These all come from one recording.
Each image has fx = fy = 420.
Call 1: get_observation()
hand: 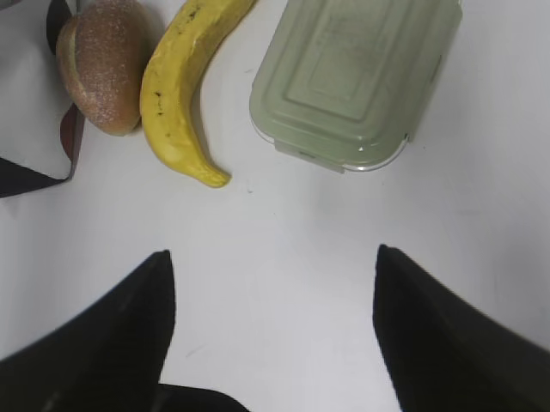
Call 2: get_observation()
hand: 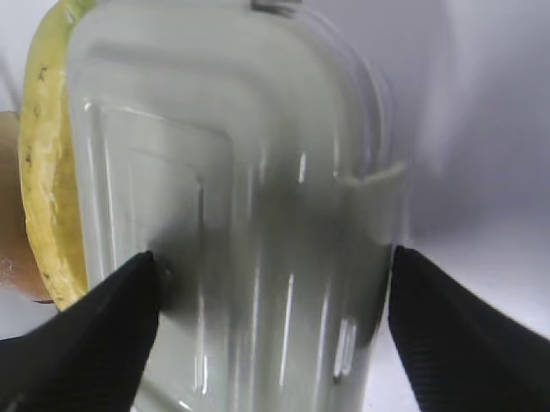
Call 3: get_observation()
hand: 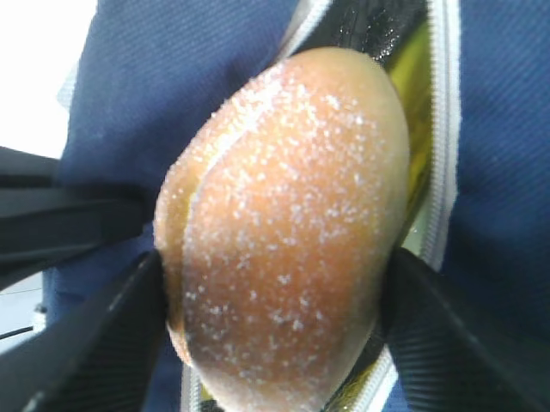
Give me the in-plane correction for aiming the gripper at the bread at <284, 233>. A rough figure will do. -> 0 centimeters right, 3 centimeters up.
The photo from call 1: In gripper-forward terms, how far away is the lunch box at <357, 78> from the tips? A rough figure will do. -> 16 centimeters.
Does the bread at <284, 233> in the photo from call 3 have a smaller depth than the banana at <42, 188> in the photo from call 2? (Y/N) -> Y.
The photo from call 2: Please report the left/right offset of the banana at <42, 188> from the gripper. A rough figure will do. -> 11 centimeters left.
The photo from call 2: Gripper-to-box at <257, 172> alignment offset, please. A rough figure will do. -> 0 centimeters left, 4 centimeters up.
